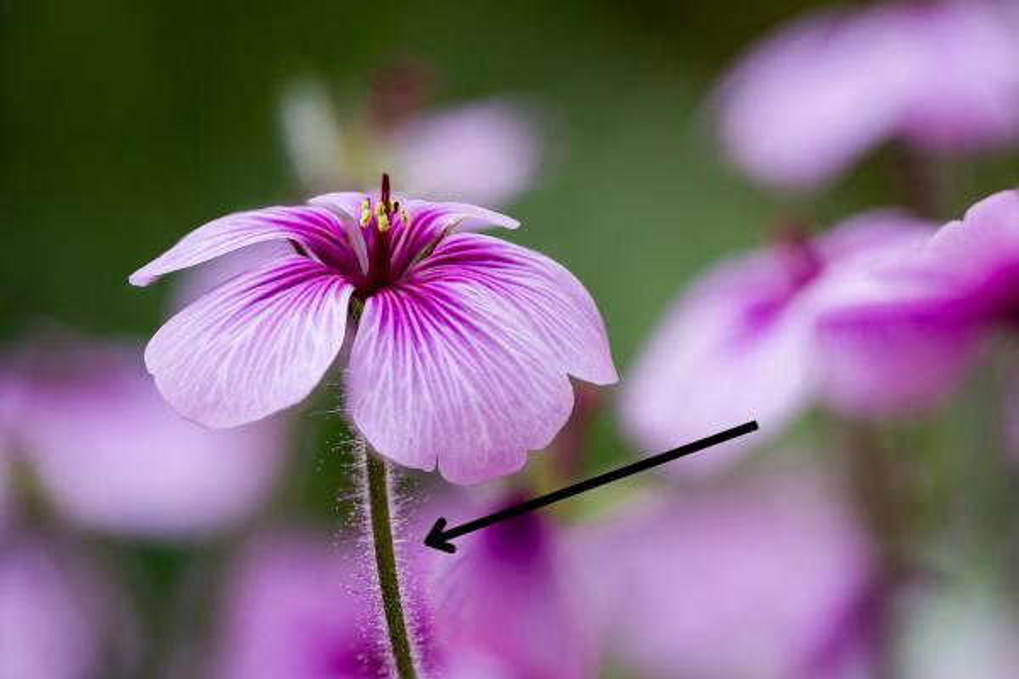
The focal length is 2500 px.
In camera coordinates, the purple flower at (413, 330) has a depth of 140 mm.
In camera coordinates, the flower center at (379, 238) has a depth of 148 mm.
The estimate for the length of the purple flower at (413, 330) is 27 mm.
